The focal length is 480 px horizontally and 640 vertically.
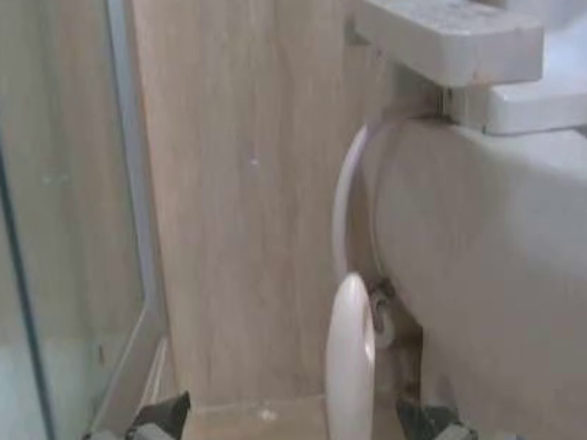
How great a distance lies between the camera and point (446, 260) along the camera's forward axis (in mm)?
484

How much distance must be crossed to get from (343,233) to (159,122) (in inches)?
15.02

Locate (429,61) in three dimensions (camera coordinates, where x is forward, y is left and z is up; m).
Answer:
(0.326, -0.091, 0.079)

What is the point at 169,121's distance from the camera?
77.4 cm

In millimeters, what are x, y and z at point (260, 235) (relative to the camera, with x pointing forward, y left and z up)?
(805, 58, -22)

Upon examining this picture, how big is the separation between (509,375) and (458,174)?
14.4 cm

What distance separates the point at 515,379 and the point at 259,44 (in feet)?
1.770

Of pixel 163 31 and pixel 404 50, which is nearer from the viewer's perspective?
pixel 404 50

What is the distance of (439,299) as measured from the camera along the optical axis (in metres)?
0.506

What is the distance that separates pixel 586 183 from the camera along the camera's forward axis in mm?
321

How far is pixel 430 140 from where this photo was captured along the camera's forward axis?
0.502 metres

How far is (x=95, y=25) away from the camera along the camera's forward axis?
0.691 metres

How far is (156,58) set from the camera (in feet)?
2.504

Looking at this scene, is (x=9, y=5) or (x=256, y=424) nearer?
(x=9, y=5)

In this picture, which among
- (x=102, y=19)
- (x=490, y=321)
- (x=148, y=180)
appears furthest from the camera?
(x=148, y=180)

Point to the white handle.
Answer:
[350,368]

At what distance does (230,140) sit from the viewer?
2.554ft

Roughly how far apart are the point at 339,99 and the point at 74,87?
404 millimetres
